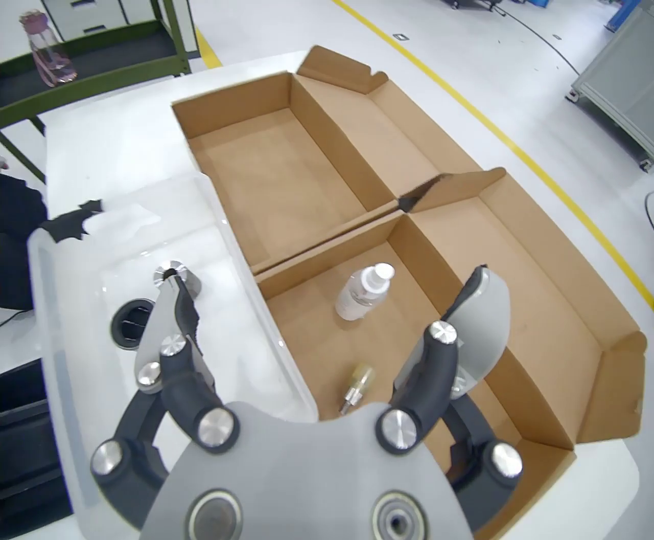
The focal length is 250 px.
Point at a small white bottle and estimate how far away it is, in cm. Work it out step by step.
Position in the image: (363, 292)
Edge pixels: (350, 276), (378, 304)
Apparent size = √((378 − 350)² + (304 − 276)²) = 40 px
True size ≈ 3.8 cm
Distance = focal length × true size ÷ apparent size = 250 × 3.8 ÷ 40 = 23.8 cm
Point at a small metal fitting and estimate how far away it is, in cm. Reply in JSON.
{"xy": [356, 386], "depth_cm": 27.2}
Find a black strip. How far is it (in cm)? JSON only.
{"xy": [77, 224], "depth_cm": 25.1}
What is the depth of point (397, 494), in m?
0.047
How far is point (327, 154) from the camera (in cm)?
41.7
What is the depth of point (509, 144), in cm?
140.6
